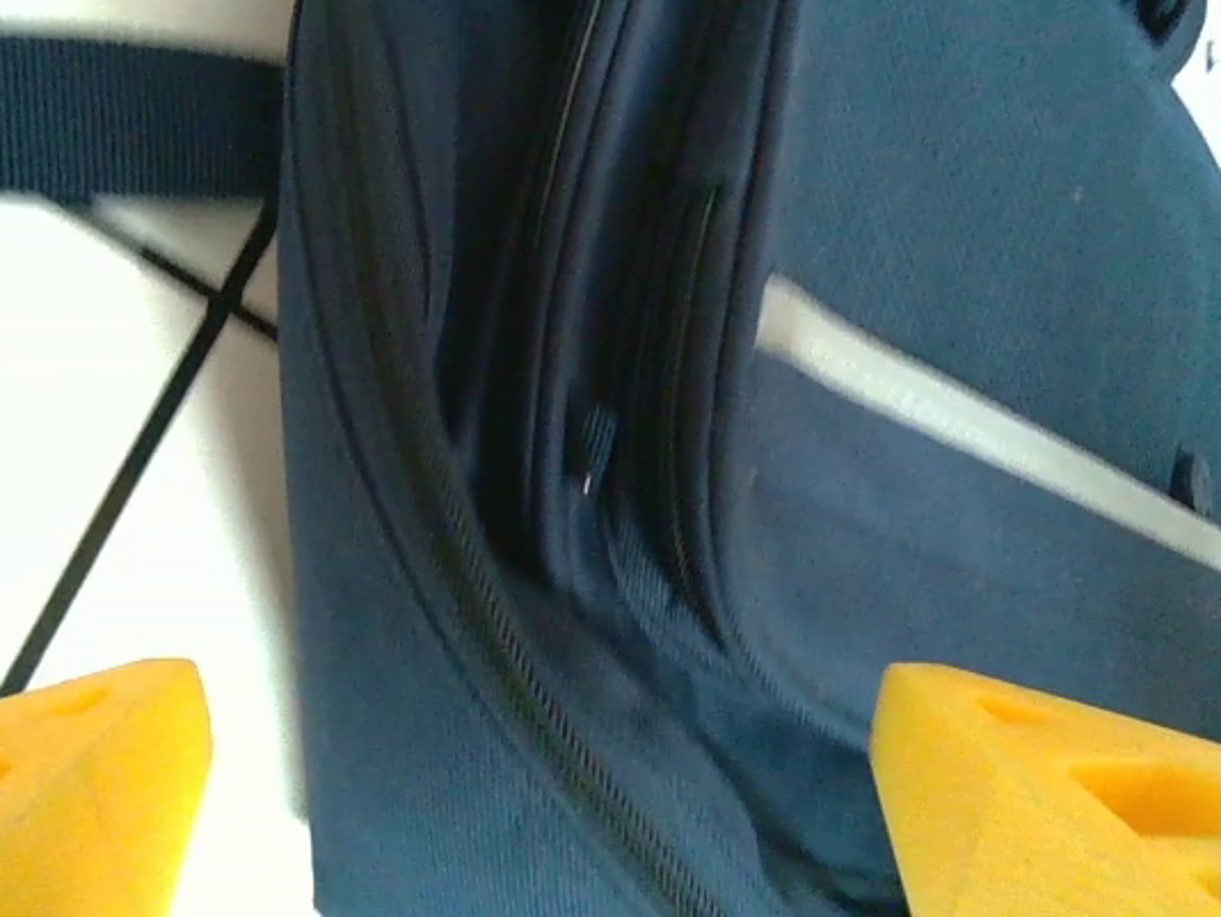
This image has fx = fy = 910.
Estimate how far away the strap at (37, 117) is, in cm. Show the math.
Physical span ≈ 2.2 cm
Opposite edges: (31, 190), (45, 37)
Span in the image = sqrt((45 - 31)^2 + (190 - 37)^2) = 154 px
Depth = focal length * physical span / span in the image = 910 * 2.2 / 154 = 13.0 cm
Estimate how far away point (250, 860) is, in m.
0.15
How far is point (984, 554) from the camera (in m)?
0.18
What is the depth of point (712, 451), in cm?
12.6
